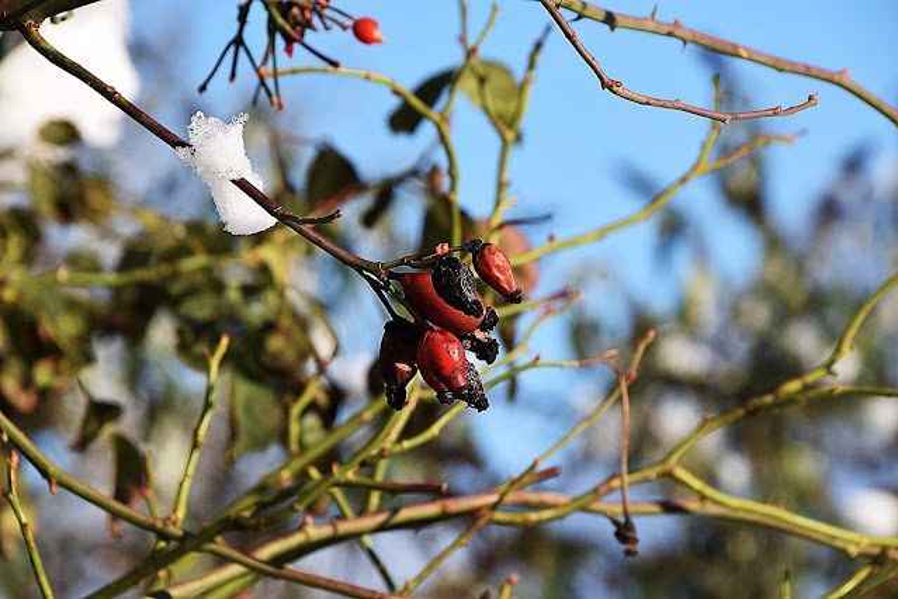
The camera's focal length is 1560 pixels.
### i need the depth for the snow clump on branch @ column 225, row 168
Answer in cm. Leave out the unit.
28.2

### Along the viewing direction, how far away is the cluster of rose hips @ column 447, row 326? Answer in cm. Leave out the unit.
29.4

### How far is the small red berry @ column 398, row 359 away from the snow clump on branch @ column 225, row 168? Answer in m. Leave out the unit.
0.052

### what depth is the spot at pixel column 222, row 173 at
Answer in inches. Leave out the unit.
11.1

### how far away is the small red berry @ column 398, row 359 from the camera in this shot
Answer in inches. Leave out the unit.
11.9

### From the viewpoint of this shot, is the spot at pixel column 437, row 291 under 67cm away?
yep

